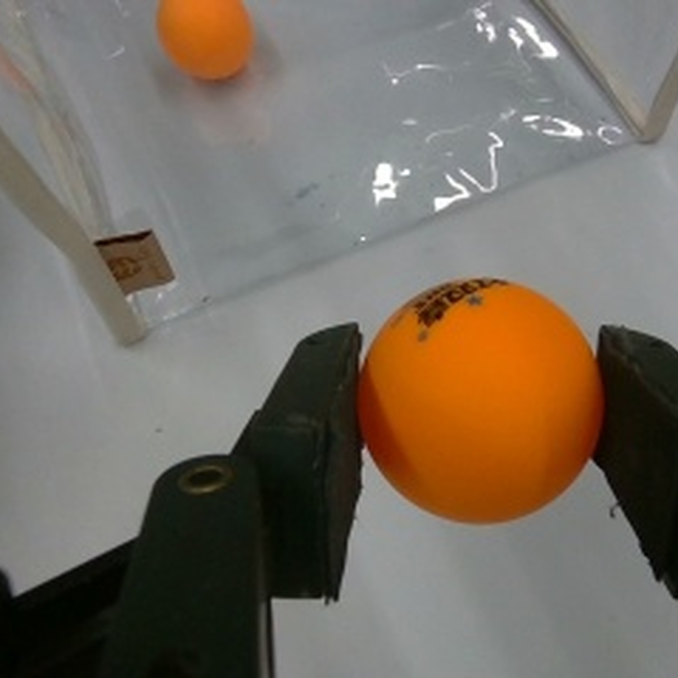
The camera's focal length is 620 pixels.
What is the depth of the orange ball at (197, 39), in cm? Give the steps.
Real size ~ 3.7 cm
Edge pixels: (162, 39), (252, 39)
Apparent size = 252 - 162 = 90 px
Depth = focal length * real size / apparent size = 620 * 3.7 / 90 = 25.5 cm
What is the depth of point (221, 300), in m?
0.241
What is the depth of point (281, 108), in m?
0.279
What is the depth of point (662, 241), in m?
0.262
